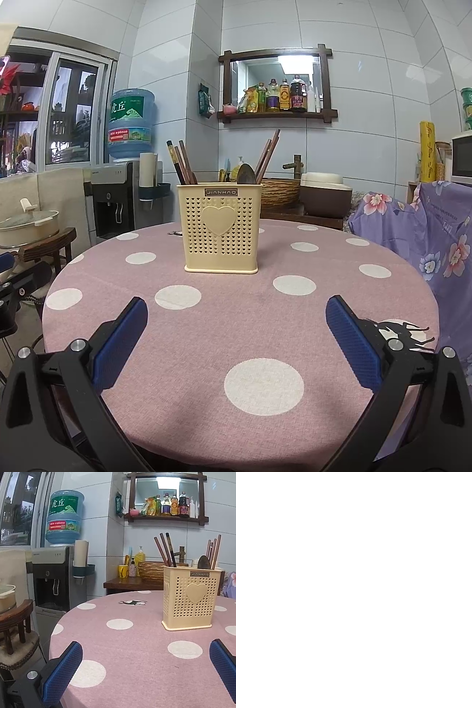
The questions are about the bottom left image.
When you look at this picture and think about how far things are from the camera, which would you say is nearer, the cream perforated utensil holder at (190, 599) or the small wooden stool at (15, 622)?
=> cream perforated utensil holder
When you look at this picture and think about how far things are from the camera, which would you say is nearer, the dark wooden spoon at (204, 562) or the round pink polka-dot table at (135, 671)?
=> round pink polka-dot table
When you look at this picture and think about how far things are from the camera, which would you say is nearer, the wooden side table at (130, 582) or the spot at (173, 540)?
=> wooden side table at (130, 582)
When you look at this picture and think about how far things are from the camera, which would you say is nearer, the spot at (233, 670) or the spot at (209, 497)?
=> spot at (233, 670)
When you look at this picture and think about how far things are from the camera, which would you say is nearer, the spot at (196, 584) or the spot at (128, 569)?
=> spot at (196, 584)
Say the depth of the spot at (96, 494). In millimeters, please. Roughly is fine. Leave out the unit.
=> 1066
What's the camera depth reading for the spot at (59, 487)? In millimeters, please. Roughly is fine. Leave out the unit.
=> 1144
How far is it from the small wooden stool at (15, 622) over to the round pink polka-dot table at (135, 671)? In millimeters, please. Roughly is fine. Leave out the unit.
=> 408
